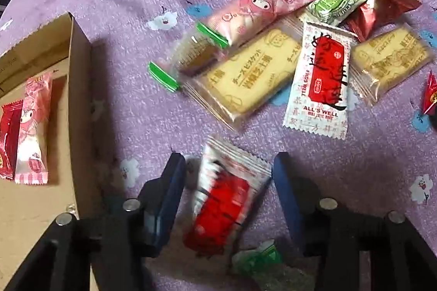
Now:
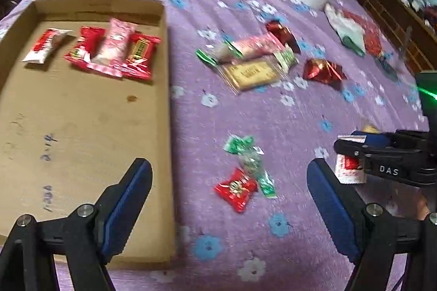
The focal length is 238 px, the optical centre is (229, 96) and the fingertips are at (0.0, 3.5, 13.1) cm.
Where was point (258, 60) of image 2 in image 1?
[265, 34]
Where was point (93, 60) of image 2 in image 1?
[15, 166]
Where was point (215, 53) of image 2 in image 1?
[180, 55]
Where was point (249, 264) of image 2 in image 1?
out of view
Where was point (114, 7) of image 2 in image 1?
[23, 57]
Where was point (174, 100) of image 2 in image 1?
[129, 194]
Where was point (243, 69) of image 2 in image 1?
[236, 70]
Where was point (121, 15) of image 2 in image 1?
[37, 61]
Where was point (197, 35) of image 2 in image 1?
[147, 32]
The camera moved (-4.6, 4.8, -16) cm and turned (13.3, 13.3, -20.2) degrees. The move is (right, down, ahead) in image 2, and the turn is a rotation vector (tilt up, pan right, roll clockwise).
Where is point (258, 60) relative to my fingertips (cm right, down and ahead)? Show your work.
Match in image 1: (265, 34)
Lens distortion: small
With the camera's turn undone = (265, 34) rotated by (-13.3, -13.3, 20.2) degrees = (219, 96)
Parallax in x = 219 − 258 = -39 px
Pixels from centre = 219 − 229 = -10 px
Depth = (focal length × move right − pixels from centre × move ahead) / parallax = (238 × (-4.6) − (-10) × (-16)) / (-39) = (-1094.8 − 160) / (-39) = -1254.8 / (-39) = 32.2 cm
Right of the camera ≈ 3.8 cm
Down from the camera ≈ -5.0 cm
From the fingertips = (right, down, depth) − fingertips = (3.8, -5.0, 32.2) − (0.0, 3.5, 13.1) = (3.8, -8.5, 19.1) cm
Between the fingers? no
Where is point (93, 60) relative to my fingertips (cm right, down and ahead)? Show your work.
Match in image 1: (15, 166)
Lens distortion: too large to triangulate
Depth by eye ≈ 22.9 cm
Right of the camera ≈ -15.0 cm
Down from the camera ≈ -4.0 cm
From the fingertips = (right, down, depth) − fingertips = (-15.0, -4.0, 22.9) − (0.0, 3.5, 13.1) = (-15.0, -7.5, 9.8) cm
Between the fingers? no
